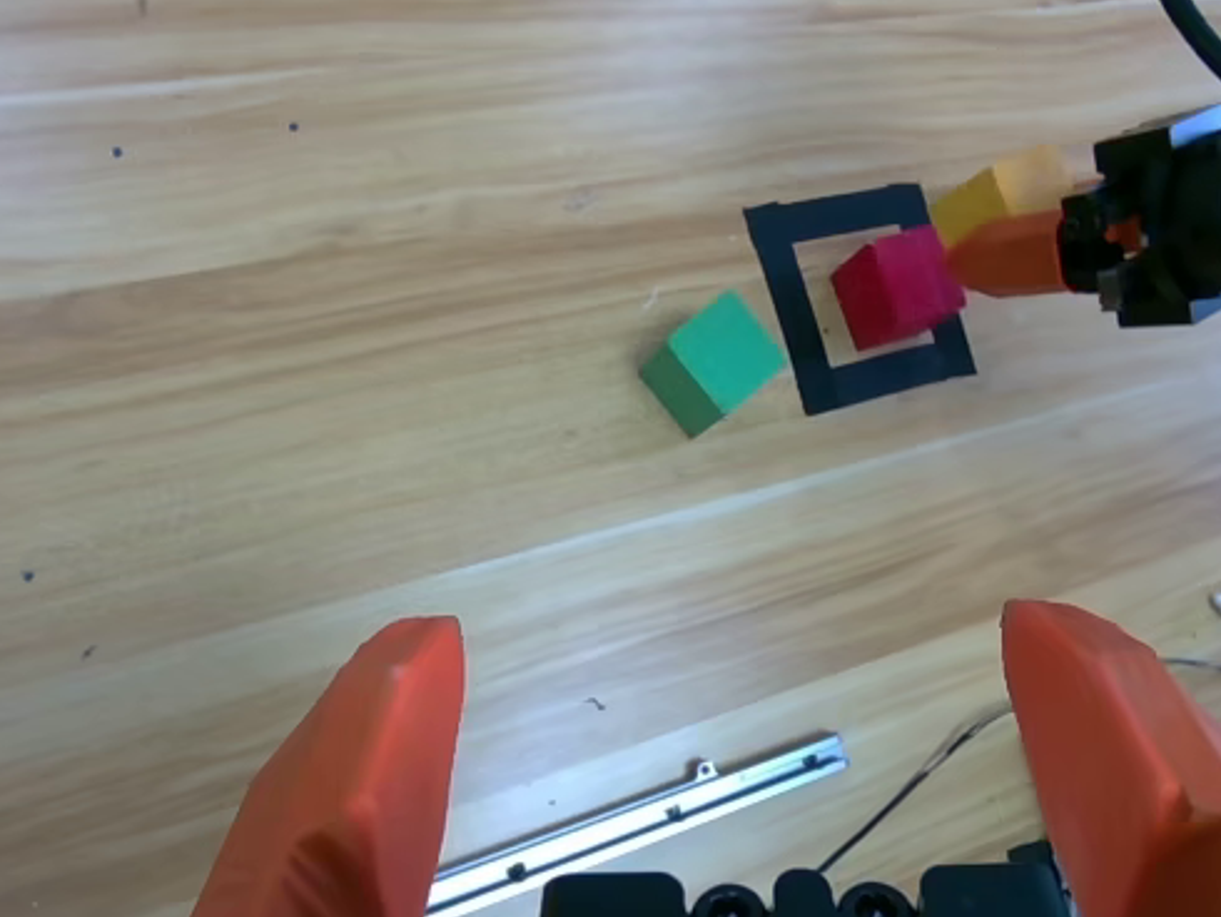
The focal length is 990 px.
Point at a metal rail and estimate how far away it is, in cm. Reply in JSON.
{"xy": [631, 821], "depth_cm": 40.5}
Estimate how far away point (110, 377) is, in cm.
36.7
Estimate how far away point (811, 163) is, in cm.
47.7
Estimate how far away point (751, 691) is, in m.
0.438
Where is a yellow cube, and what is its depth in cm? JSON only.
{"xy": [1000, 188], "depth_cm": 37.8}
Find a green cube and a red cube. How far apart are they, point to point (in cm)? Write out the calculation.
Green cube: pixel (716, 362), depth: about 40.5 cm
Red cube: pixel (900, 287), depth: about 43.5 cm
Gap in the image plane: about 9.3 cm
Depth gap = 43.5 - 40.5 = 3.0 cm
Straight-line distance = sqrt(gap in the image plane^2 + depth gap^2) = sqrt(9.3^2 + 3.0^2) = 9.8 cm
